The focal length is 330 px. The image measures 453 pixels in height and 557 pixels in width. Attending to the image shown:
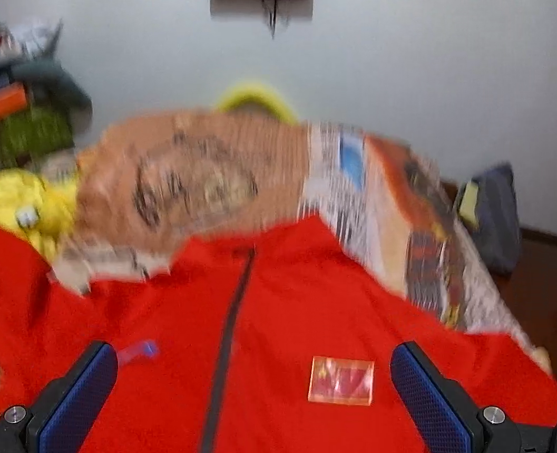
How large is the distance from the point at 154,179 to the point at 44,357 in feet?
1.140

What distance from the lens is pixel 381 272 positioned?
1.408 feet

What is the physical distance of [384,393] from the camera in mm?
231

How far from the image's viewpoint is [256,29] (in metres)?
1.121

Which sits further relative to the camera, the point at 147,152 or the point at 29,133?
the point at 29,133

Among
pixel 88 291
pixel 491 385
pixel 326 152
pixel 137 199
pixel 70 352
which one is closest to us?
pixel 491 385

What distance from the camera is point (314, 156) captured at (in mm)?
599

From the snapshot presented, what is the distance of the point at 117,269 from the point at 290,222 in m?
0.284

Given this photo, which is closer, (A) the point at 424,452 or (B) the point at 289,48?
(A) the point at 424,452

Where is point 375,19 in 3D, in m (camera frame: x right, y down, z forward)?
(0.394, -0.815, 1.036)

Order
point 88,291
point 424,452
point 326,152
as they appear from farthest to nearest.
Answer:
point 326,152
point 88,291
point 424,452

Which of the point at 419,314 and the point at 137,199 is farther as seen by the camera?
the point at 137,199

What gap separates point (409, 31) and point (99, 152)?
119.0cm

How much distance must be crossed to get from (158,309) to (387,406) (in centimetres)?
25.8

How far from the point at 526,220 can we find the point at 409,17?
4.011ft

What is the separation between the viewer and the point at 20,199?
1.426 feet

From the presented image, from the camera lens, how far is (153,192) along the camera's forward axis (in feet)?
1.708

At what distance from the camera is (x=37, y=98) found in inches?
42.03

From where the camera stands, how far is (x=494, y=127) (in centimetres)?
118.7

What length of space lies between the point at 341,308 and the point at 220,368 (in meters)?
0.131

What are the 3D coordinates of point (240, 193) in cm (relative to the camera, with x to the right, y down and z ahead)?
(-6.6, -5.7, 55.8)

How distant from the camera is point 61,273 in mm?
429

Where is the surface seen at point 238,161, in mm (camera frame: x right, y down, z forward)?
(-73, -124, 596)
